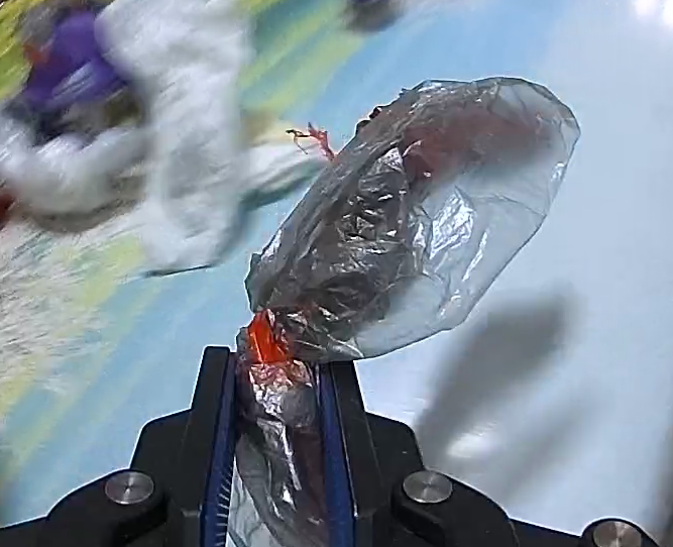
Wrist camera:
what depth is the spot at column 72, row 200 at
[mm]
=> ~263 millimetres
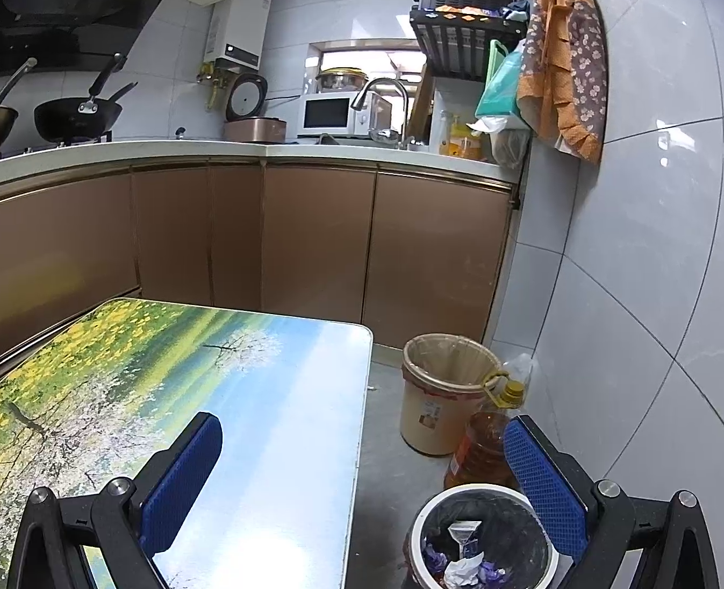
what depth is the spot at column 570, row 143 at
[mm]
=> ~597 millimetres
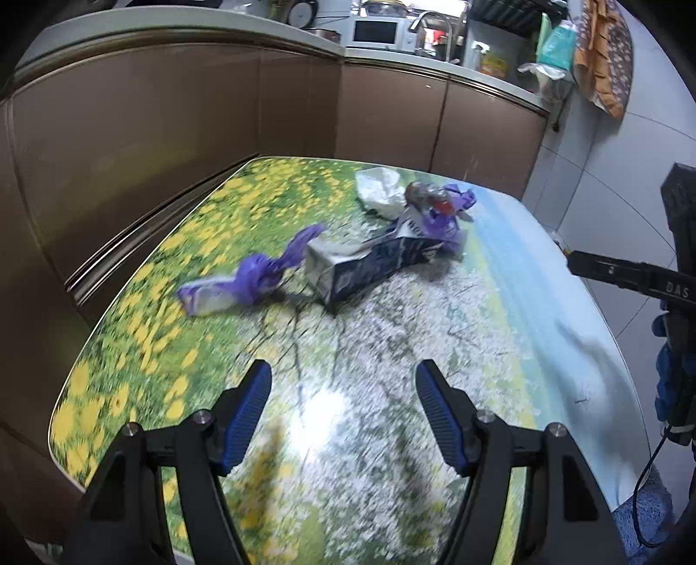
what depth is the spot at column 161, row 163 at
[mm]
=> ~342 millimetres
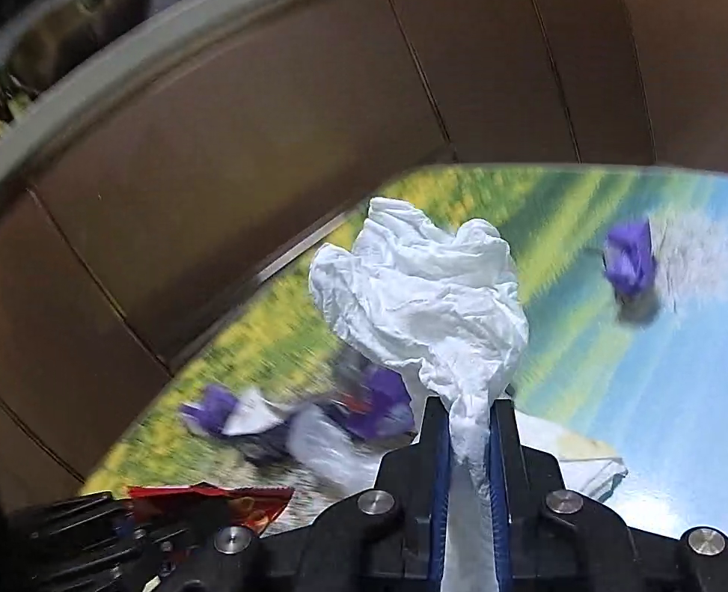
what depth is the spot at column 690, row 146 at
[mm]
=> ~866 millimetres
